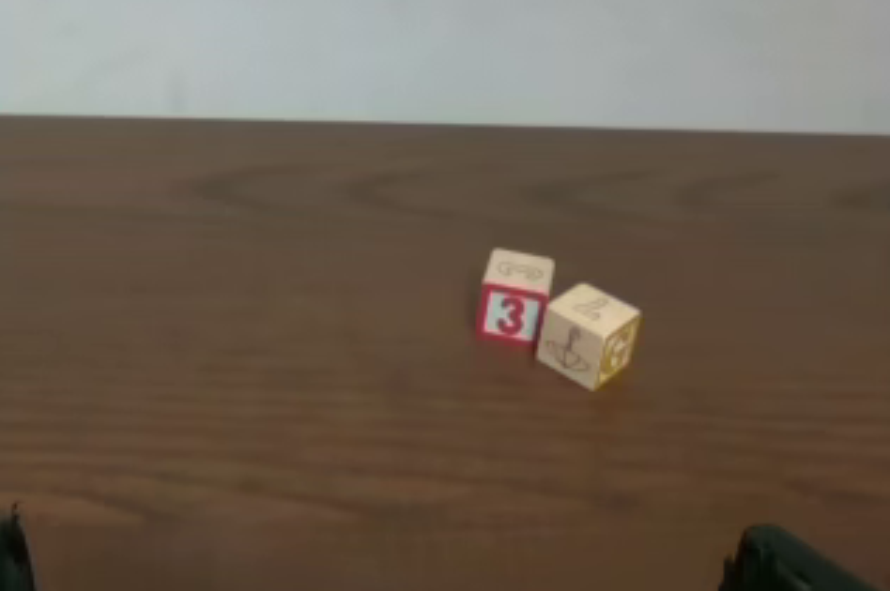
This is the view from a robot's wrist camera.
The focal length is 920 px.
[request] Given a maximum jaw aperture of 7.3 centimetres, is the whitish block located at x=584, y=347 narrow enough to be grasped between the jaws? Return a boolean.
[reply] True
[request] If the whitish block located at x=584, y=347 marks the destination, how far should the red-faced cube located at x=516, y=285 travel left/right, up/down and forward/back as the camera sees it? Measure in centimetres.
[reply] right: 2.6, then down: 2.5, then back: 1.8
